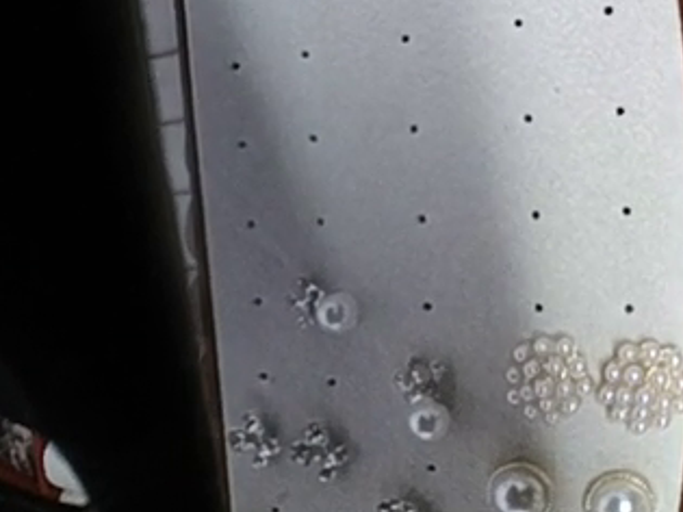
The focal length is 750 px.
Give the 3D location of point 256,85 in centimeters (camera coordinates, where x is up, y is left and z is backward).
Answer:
(3.0, 1.5, -13.0)

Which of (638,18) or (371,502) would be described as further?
(371,502)

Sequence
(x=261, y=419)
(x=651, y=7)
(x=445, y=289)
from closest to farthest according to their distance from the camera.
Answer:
1. (x=651, y=7)
2. (x=445, y=289)
3. (x=261, y=419)

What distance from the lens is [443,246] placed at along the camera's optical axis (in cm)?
11.9

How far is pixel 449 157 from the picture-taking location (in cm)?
11.6

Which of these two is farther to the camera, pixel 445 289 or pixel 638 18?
pixel 445 289

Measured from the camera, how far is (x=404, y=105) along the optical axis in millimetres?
118

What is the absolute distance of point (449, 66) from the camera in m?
0.114

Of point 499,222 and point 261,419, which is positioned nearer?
point 499,222

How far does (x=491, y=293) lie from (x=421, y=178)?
0.070 ft

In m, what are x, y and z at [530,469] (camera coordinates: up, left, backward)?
(-0.035, -0.031, -0.117)

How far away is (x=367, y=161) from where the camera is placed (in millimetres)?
123

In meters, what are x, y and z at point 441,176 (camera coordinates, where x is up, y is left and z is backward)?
(0.012, -0.016, -0.118)

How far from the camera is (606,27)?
101mm

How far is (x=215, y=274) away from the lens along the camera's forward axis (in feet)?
0.462

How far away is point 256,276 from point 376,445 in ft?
0.124

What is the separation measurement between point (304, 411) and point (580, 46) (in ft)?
0.260

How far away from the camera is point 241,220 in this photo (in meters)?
0.136

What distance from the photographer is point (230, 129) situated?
0.438ft

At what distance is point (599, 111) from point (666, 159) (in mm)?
12

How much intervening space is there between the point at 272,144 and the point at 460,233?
0.037 metres

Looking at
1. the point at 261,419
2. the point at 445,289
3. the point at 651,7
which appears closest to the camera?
the point at 651,7

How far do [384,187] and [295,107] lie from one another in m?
0.021
